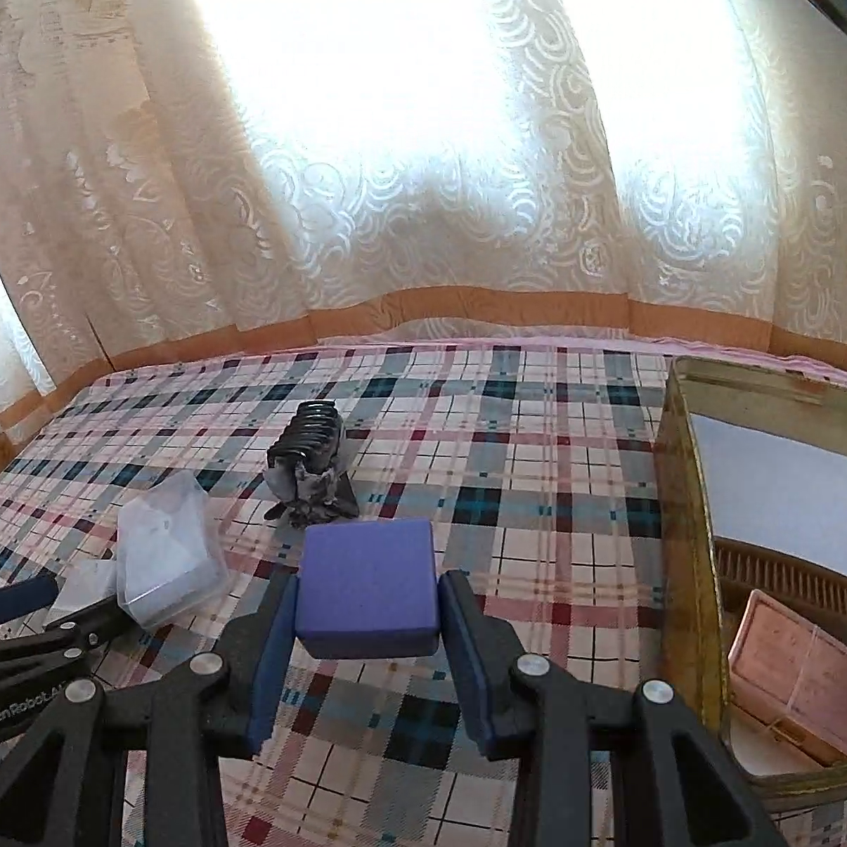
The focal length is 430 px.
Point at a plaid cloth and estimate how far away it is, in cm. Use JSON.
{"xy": [522, 450], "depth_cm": 22.3}
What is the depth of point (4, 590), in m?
0.166
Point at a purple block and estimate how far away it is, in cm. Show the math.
Pixel: (366, 577)
Opposite edges: (298, 593), (436, 586)
Size in the image = √((436 − 298)² + (593 − 586)²) = 138 px
True size ≈ 3.7 cm
Depth = focal length × true size ÷ size in the image = 430 × 3.7 ÷ 138 = 11.5 cm
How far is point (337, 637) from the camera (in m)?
0.105
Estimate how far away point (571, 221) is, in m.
0.249
